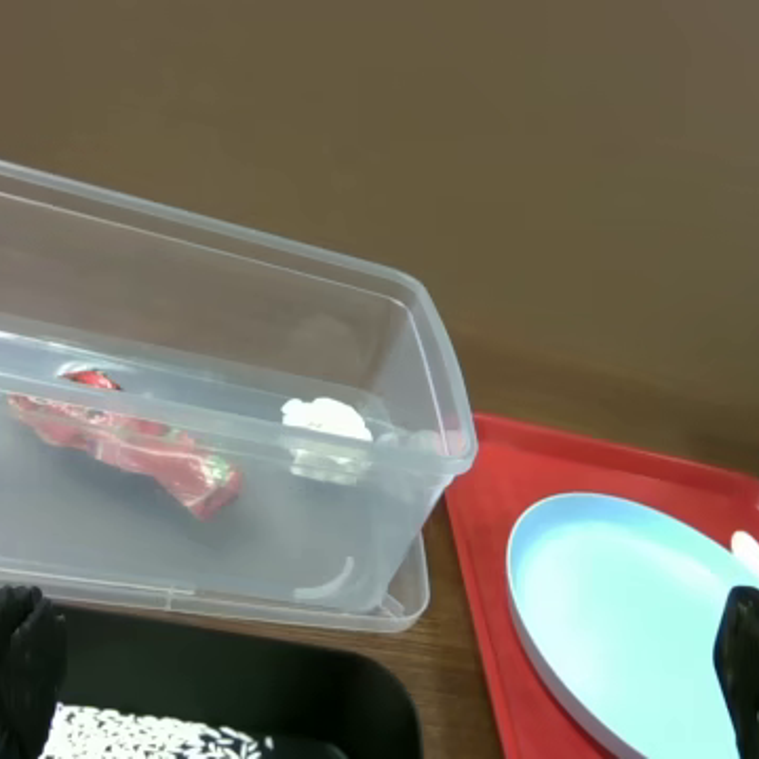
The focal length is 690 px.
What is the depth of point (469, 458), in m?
0.25
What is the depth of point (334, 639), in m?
0.30
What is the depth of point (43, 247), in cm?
36.9
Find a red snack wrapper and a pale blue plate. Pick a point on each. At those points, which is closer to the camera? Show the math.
Red snack wrapper: at (148, 450), depth ≈ 23.6 cm
Pale blue plate: at (623, 580), depth ≈ 38.9 cm
Depths: 23.6 < 38.9
Closer to the camera: red snack wrapper
